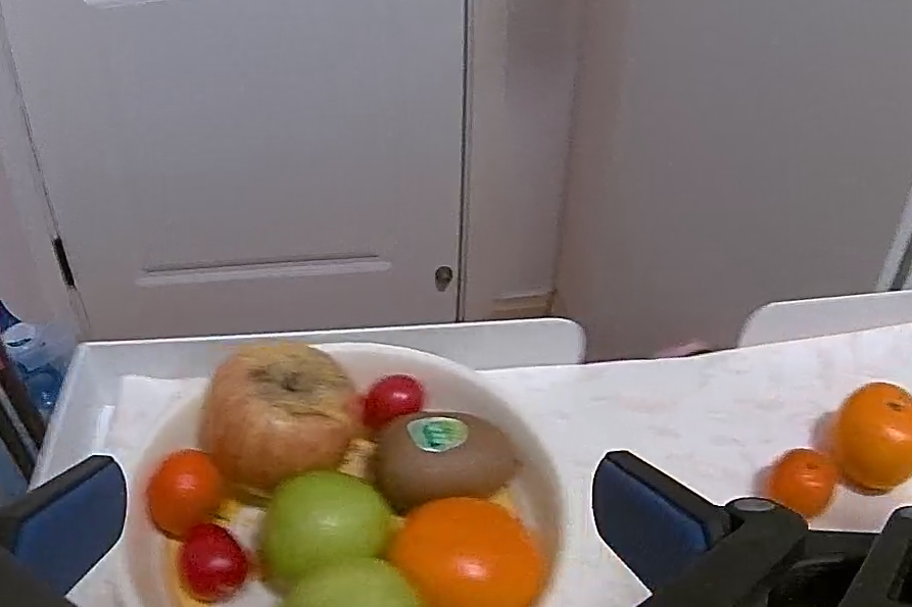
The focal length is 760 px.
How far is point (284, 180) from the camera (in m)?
1.325
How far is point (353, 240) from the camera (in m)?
1.412
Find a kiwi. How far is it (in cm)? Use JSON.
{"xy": [446, 455], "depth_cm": 32.1}
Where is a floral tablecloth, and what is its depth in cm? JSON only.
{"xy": [677, 399], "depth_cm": 39.2}
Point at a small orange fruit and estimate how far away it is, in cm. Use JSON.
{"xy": [185, 490], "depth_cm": 31.3}
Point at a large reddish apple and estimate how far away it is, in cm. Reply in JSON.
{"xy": [279, 407], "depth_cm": 31.3}
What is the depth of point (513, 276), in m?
1.483
